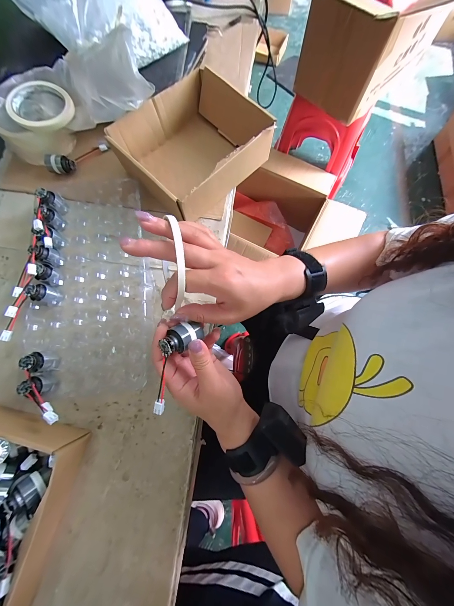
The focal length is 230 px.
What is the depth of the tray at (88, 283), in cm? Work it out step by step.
Edge pixels: (98, 204), (74, 396)
Actual span ≈ 29.9 cm
Span in pixels = √((98 - 74)² + (396 - 204)²) = 193 px
Depth = focal length × actual span / span in pixels = 230 × 29.9 / 193 = 35.6 cm
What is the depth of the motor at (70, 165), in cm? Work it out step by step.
Edge pixels: (45, 164), (109, 149)
Actual span ≈ 11.9 cm
Span in pixels = √((109 - 45)² + (164 - 149)²) = 66 px
Depth = focal length × actual span / span in pixels = 230 × 11.9 / 66 = 41.5 cm
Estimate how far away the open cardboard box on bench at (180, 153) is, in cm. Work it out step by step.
Edge pixels: (107, 126), (218, 219)
Actual span ≈ 24.4 cm
Span in pixels = √((218 - 107)² + (219 - 126)²) = 145 px
Depth = focal length × actual span / span in pixels = 230 × 24.4 / 145 = 38.7 cm
